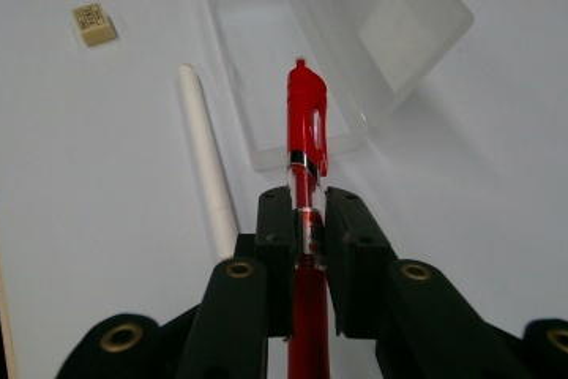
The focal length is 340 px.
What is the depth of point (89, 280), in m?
0.174
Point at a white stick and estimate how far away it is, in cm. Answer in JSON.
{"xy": [210, 176], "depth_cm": 19.8}
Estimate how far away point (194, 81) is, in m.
0.233
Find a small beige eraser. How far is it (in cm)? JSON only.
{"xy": [95, 27], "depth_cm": 25.6}
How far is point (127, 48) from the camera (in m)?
0.264
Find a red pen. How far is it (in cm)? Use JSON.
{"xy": [306, 87], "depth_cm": 12.0}
